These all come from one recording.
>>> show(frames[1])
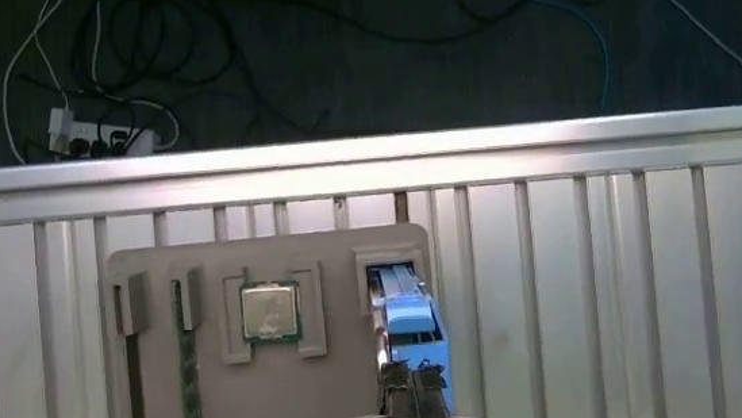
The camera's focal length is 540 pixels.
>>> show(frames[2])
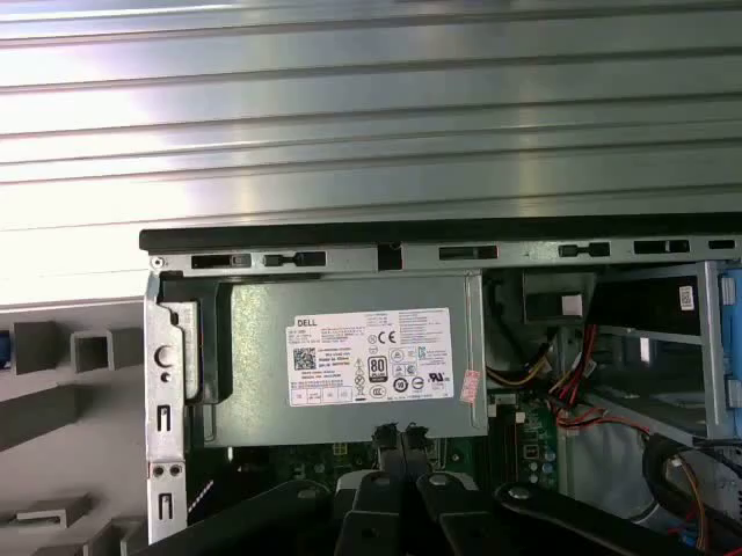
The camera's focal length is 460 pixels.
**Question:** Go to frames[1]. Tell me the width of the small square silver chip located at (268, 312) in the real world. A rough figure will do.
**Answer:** 0.03 m

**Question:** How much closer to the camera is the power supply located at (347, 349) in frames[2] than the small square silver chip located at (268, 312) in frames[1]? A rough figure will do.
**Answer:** 0.11 m

